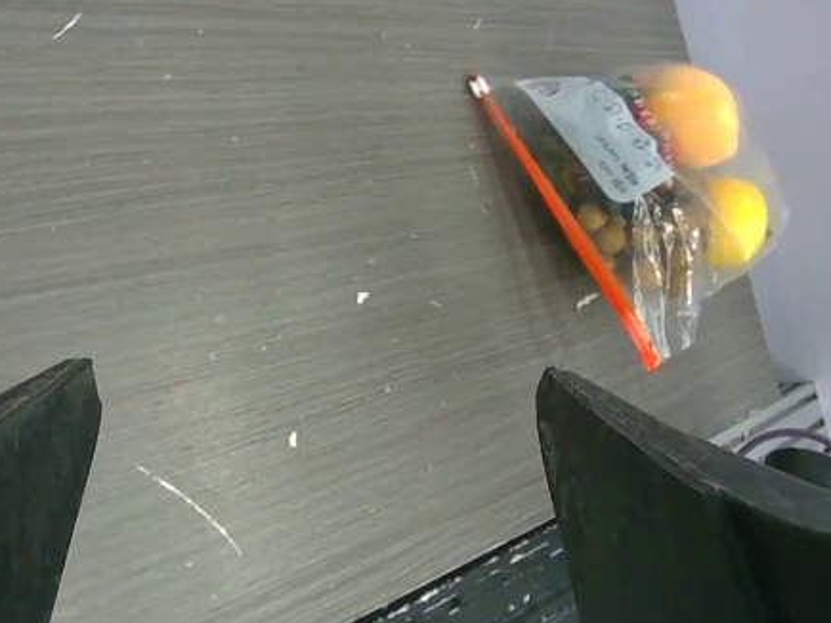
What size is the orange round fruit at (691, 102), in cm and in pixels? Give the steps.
Actual size ≈ 8.4 cm
Endpoints: (673, 66), (722, 161)
Apparent size = √((722 - 673)² + (161 - 66)²) = 107 px
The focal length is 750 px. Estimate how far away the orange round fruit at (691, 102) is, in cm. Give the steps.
Depth = focal length · actual size / apparent size = 750 · 8.4 / 107 = 58.9 cm
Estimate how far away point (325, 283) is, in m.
0.48
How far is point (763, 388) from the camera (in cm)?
76.4
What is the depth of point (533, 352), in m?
0.58
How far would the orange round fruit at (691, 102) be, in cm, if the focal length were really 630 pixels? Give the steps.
Depth = focal length · actual size / apparent size = 630 · 8.4 / 107 = 49.5 cm
